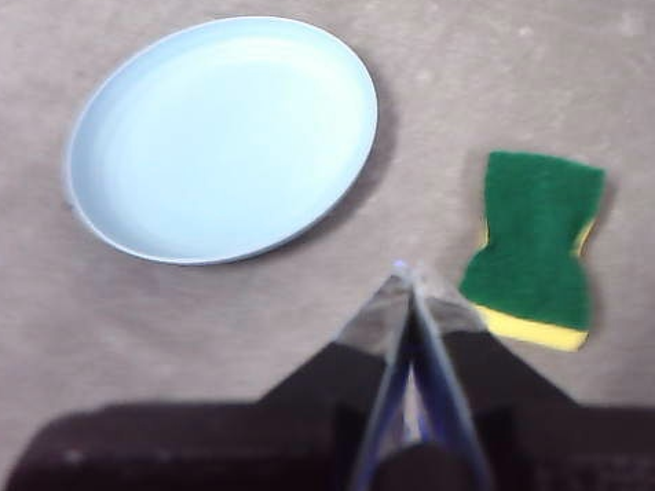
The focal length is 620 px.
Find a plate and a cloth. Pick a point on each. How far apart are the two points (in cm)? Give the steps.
Plate: pixel (222, 136), depth ≈ 41.9 cm
Cloth: pixel (535, 245), depth ≈ 32.7 cm
Offset in the image plane ≈ 20.3 cm
Depth offset = 41.9 − 32.7 = 9.2 cm
Distance = √(offset in the image plane² + depth offset²) = √(20.3² + 9.2²) = 22.3 cm
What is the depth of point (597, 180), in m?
0.35
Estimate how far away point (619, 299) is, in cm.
34.3
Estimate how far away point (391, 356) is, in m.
0.10
